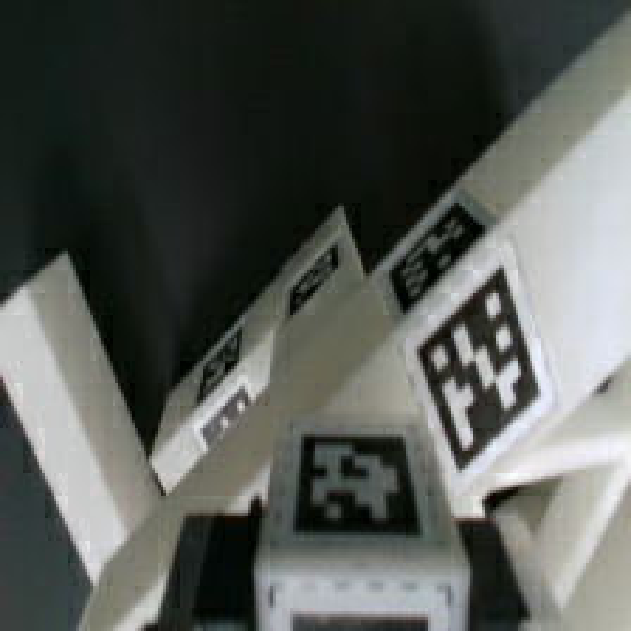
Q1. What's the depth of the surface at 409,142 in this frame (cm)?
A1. 18.7 cm.

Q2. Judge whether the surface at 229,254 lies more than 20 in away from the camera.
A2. No.

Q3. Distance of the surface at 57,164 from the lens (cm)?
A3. 18.6 cm.

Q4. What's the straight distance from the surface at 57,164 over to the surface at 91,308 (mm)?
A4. 36 mm.

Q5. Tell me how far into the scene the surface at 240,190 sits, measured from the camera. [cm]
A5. 18.9 cm.

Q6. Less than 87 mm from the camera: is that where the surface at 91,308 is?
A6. No.

